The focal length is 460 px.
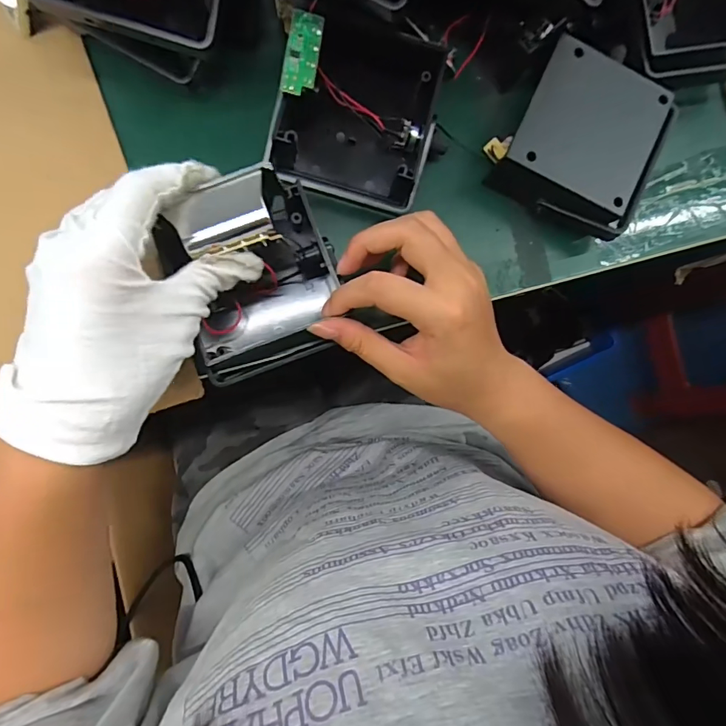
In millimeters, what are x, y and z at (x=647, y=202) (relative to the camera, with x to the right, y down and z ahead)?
(199, -112, 323)

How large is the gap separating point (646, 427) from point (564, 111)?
996 mm

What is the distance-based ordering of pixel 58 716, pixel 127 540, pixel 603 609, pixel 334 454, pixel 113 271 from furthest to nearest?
pixel 127 540
pixel 334 454
pixel 58 716
pixel 603 609
pixel 113 271

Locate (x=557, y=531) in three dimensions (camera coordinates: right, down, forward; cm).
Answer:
(10.7, 9.3, 25.4)

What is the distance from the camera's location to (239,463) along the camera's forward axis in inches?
17.80

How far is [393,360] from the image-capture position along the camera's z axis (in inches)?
10.30

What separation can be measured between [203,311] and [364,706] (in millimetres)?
193

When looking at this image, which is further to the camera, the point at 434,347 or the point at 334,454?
the point at 334,454

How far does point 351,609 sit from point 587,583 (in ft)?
0.375

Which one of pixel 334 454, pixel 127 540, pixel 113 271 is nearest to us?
pixel 113 271

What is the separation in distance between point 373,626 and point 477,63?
0.343m

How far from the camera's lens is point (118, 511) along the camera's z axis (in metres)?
0.486

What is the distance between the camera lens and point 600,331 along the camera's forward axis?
1.037m

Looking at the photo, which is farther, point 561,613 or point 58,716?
point 58,716

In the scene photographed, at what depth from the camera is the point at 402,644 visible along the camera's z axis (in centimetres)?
20.8

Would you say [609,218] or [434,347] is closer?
[434,347]

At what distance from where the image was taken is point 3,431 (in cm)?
20.3

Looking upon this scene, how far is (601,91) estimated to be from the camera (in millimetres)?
277

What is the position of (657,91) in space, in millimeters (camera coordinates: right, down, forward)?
(178, -165, 280)

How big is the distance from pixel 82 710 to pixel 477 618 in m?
0.227

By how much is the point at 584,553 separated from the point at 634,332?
923 millimetres

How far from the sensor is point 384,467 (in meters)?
0.379

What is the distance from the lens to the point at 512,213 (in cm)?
30.5
